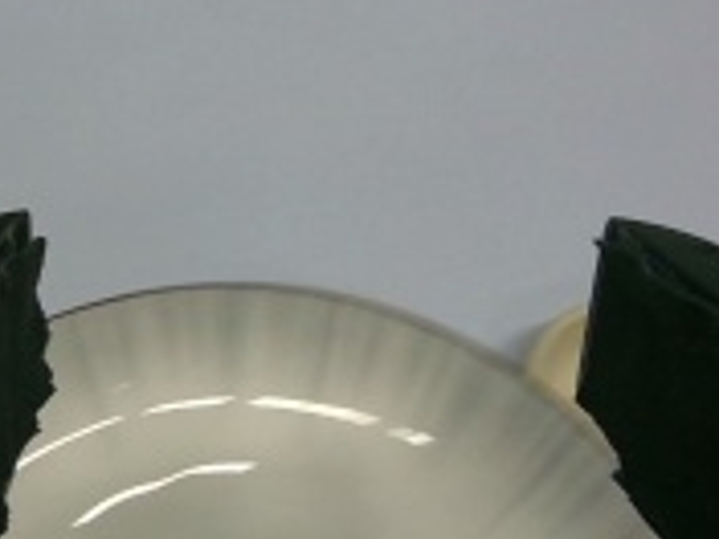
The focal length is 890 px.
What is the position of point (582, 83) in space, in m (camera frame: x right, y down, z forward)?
(0.079, -0.068, 0.335)

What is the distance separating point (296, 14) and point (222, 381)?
18.2 cm

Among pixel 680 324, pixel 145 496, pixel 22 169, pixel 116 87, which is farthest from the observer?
pixel 116 87

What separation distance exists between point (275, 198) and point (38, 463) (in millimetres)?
115

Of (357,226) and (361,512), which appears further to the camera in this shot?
(357,226)

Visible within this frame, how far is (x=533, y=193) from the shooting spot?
0.293 m

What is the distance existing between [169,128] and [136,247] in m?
0.054

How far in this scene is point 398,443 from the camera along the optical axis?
208mm

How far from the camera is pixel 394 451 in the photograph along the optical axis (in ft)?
0.682

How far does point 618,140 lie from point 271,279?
0.137 m

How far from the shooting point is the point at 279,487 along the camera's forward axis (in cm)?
20.4

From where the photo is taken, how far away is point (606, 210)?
29.2 centimetres

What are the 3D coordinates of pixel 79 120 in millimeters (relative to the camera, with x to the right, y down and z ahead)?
(-93, -50, 285)

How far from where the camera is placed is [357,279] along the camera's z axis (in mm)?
259

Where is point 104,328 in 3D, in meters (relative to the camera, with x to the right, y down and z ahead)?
(-0.059, 0.014, 0.198)

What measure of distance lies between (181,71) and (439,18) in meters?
0.106

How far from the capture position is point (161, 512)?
19.8 cm

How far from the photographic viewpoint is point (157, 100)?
11.72 inches

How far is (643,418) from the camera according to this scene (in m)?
0.095

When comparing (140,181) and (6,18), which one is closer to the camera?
(140,181)

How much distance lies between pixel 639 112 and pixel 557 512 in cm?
17.8

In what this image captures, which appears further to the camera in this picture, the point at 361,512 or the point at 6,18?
the point at 6,18

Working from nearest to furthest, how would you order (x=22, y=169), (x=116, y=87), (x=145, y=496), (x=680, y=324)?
(x=680, y=324)
(x=145, y=496)
(x=22, y=169)
(x=116, y=87)
